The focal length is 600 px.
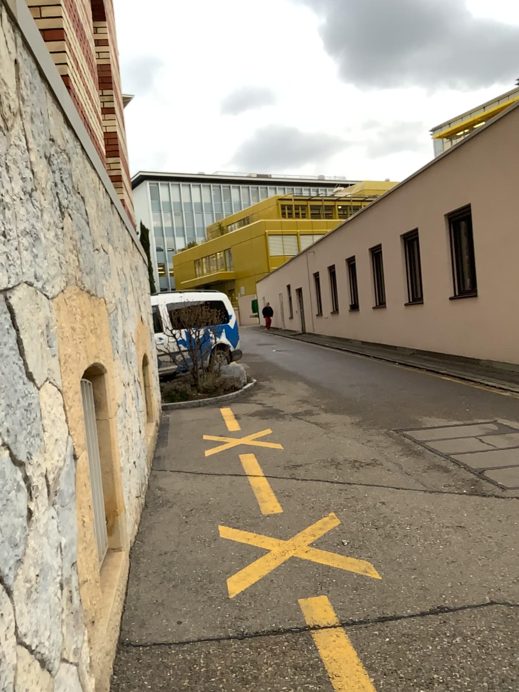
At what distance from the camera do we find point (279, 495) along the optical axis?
4495mm

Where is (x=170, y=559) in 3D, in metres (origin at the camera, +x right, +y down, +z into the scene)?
(-0.51, 1.23, 3.45)

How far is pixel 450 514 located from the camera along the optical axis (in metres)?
3.91

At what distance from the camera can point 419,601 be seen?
284cm

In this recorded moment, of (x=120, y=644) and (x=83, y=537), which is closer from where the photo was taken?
(x=83, y=537)

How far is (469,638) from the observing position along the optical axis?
2526mm

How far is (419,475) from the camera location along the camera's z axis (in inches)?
187

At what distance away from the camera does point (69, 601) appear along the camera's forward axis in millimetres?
1841

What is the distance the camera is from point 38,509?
5.44 feet

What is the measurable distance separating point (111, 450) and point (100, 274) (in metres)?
1.02

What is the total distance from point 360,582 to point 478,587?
1.87ft

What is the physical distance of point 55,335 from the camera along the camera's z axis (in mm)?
1965

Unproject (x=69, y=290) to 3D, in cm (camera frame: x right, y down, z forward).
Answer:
(-75, -22, 235)

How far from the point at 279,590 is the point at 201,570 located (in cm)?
51

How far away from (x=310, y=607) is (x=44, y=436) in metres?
1.62

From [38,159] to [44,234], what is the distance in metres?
0.24

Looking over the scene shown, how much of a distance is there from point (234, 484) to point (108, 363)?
1941 mm

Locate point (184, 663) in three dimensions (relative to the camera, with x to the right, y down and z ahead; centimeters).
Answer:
(-31, 131, 247)

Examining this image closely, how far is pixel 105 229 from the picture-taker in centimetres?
385
